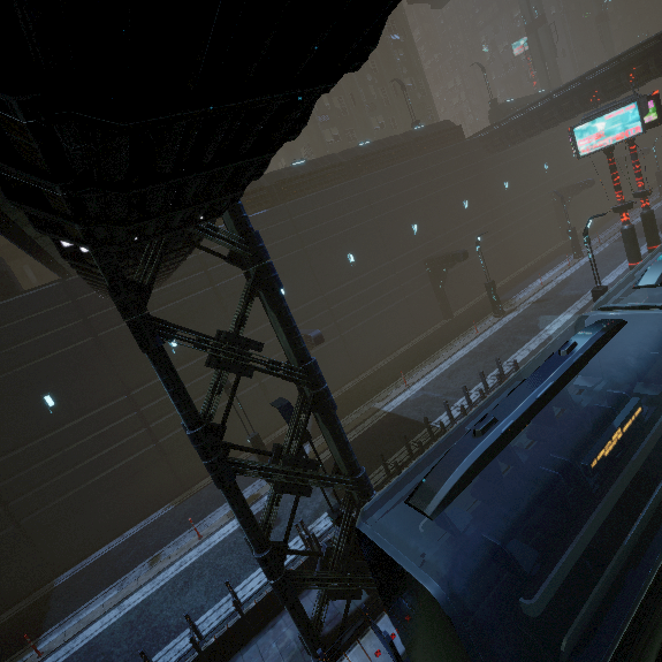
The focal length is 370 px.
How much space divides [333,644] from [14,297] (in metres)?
17.8

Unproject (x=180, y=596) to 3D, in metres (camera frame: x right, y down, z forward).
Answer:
(-5.10, 8.98, 12.81)

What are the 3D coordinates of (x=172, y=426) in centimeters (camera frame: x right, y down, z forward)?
(-812, 485, 1904)

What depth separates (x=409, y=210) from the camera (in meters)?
26.4

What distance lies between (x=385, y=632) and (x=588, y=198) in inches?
1766

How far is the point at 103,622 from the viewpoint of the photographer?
13188mm

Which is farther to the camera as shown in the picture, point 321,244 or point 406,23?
point 406,23

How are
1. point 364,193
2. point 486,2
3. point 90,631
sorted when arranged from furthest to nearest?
point 486,2
point 364,193
point 90,631

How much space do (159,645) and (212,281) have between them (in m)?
14.9

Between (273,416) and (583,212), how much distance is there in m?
38.1

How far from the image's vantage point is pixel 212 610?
38.4 feet

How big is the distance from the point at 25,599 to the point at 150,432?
799 cm

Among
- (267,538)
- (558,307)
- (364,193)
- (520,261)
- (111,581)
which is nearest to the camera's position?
(267,538)

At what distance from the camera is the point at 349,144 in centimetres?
3714

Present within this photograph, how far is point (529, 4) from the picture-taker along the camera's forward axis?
39.4m

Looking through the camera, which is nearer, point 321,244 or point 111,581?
point 111,581

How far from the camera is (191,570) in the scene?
13.8 m

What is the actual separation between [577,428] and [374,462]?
8.63 m

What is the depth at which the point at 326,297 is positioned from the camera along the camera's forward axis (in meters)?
23.3

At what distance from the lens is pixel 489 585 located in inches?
234

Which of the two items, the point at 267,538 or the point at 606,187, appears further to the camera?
the point at 606,187

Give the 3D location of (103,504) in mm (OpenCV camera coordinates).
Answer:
(-10827, 8226, 17844)

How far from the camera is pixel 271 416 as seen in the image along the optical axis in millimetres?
21825
